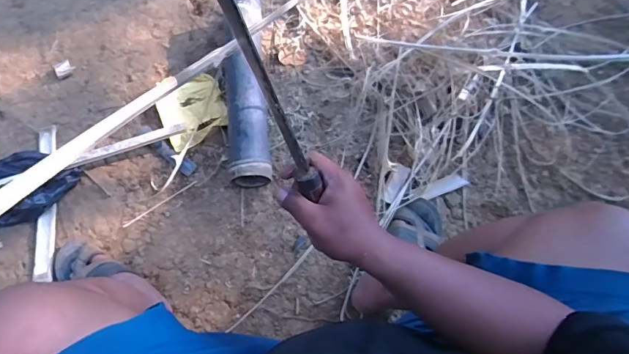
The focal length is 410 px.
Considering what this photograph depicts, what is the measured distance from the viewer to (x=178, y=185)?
0.943 meters

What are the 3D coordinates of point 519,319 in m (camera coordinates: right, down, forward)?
(0.188, 0.131, 0.385)

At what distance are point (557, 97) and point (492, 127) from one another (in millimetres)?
221

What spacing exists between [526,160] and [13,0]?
1.432 metres

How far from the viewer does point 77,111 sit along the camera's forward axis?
0.991m

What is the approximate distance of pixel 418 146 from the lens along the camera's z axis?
97.7 cm

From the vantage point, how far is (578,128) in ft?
3.611

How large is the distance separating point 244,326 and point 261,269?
0.404 feet

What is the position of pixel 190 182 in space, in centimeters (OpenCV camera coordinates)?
(-29.2, 1.4, 94.9)

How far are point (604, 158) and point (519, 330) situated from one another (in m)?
0.907

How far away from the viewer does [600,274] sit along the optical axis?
0.469 metres

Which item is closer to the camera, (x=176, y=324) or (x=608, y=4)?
(x=176, y=324)

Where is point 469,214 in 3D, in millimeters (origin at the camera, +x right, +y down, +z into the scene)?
(360, 88, 978)

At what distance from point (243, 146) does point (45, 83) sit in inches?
22.83

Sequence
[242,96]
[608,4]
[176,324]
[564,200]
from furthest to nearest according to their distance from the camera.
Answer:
1. [608,4]
2. [564,200]
3. [242,96]
4. [176,324]

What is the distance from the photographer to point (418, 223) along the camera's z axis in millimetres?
917

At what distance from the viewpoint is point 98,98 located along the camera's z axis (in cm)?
100.7

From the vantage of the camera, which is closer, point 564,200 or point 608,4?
point 564,200

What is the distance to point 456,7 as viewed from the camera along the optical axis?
3.688 feet

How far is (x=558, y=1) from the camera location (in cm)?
129.2

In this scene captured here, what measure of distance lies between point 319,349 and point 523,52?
1.067m

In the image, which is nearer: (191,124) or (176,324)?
(176,324)

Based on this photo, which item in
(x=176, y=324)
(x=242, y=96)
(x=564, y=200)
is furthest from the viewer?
(x=564, y=200)
